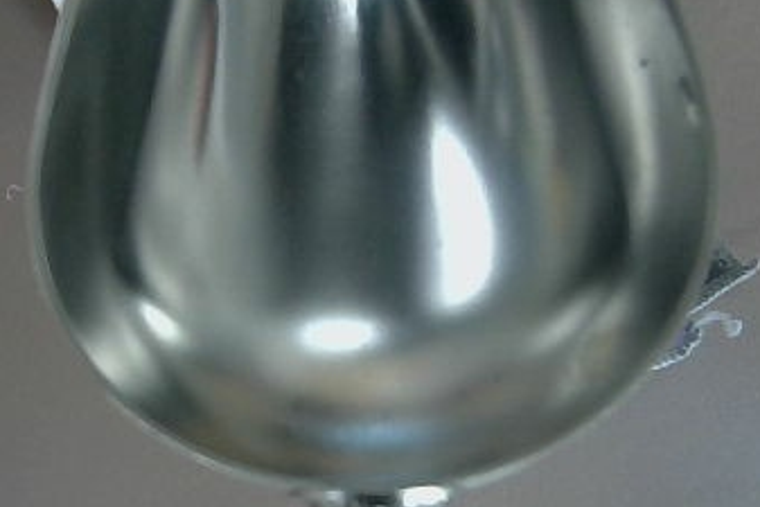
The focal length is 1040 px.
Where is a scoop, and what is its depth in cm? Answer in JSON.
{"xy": [373, 147], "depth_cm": 11.4}
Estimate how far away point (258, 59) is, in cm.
11.6
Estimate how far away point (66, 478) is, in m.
0.362
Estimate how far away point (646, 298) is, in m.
0.136
